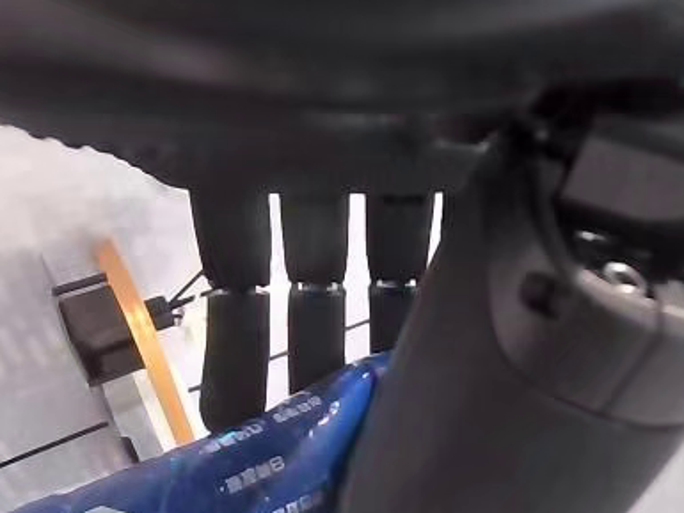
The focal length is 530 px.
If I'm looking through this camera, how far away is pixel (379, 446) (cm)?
Roughly 7.3cm.
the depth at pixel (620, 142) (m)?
It's roughly 0.051m from the lens.
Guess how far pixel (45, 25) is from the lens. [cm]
I'd say 5.0cm.
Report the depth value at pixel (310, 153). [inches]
Close to 2.5in.
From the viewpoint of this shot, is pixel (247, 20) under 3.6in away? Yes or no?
yes
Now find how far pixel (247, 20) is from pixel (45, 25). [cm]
1.7cm
